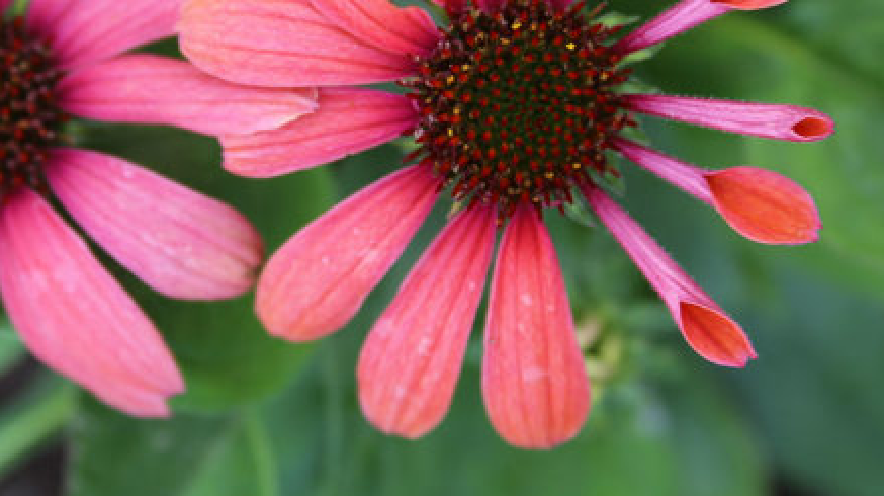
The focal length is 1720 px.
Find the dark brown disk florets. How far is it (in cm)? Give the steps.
Position in the image: (518, 102)
Opposite edges: (439, 175), (603, 27)
Size in pixels = √((603 − 439)² + (175 − 27)²) = 221 px
Actual size ≈ 2.8 cm
Depth = focal length × actual size ÷ size in pixels = 1720 × 2.8 ÷ 221 = 21.8 cm
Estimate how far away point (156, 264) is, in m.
0.217
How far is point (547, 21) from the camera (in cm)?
21.9
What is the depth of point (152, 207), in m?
0.220
